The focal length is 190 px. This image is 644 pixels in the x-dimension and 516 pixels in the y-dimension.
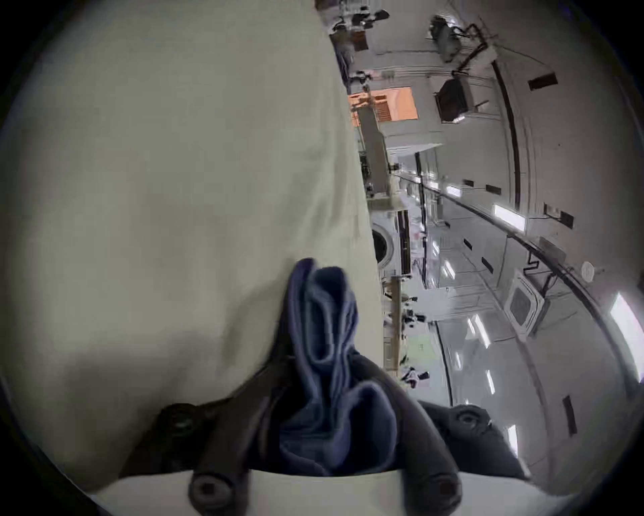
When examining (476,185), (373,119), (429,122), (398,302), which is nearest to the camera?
(373,119)

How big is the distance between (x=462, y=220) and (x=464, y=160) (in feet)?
9.103

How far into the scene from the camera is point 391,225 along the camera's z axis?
4.574ft

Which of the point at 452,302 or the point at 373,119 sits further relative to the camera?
the point at 452,302

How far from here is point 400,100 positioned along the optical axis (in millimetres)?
4173

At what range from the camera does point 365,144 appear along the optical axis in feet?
4.306

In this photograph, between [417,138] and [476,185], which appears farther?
[476,185]

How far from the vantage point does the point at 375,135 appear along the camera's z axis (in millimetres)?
1182

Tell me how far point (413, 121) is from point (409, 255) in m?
5.456

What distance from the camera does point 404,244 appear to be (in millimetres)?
1430

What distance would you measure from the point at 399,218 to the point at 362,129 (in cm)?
76.8

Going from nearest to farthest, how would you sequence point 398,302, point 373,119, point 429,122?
point 373,119, point 398,302, point 429,122

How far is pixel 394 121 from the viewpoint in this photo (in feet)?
15.008

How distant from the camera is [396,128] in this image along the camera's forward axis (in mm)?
4663

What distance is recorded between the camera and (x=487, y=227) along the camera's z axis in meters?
5.603

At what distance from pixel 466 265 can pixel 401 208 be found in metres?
7.852

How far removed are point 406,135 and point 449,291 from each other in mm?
5638

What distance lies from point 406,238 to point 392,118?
5.398 metres

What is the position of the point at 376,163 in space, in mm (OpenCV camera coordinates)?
(414, -727, 1302)

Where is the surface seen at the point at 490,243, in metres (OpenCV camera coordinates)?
(6.621, -0.584, 5.580)

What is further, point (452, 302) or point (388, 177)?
point (452, 302)

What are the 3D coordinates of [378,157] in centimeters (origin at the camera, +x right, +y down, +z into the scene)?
(41.6, -75.7, 125.9)

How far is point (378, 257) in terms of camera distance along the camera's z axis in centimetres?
156.8
